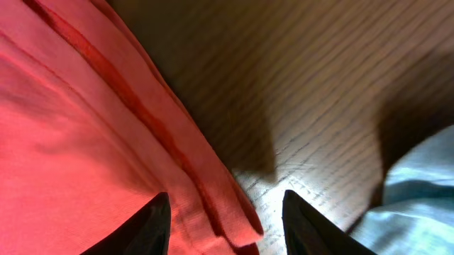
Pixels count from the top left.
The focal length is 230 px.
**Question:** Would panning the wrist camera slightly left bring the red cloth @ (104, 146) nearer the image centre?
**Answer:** yes

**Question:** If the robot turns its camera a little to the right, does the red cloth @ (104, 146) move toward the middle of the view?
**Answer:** no

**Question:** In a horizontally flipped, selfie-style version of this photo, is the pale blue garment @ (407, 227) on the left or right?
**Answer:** left

